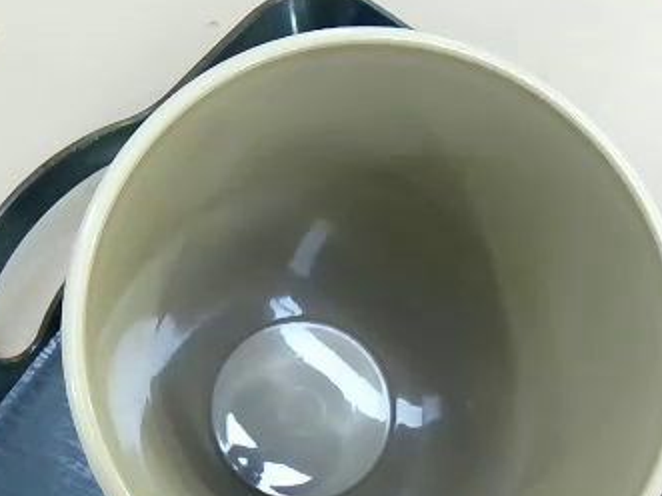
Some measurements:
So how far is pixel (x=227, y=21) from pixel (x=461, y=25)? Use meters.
Around 0.100 m, point to point.
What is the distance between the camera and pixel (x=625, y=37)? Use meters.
The camera is 0.318 m from pixel (x=625, y=37).
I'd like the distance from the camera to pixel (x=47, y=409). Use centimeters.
It's roughly 23.7 cm from the lens.
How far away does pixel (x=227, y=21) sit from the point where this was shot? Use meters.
Estimated at 0.291 m.
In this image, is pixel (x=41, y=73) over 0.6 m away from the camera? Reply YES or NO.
NO
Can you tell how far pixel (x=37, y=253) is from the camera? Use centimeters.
Approximately 25.4 cm.
